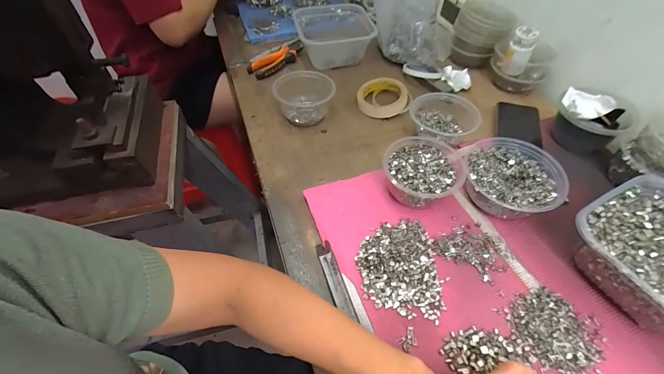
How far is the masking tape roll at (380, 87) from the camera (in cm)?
64.2
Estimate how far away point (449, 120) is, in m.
0.529
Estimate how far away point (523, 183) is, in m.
0.443
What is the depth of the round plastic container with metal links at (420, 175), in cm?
48.1
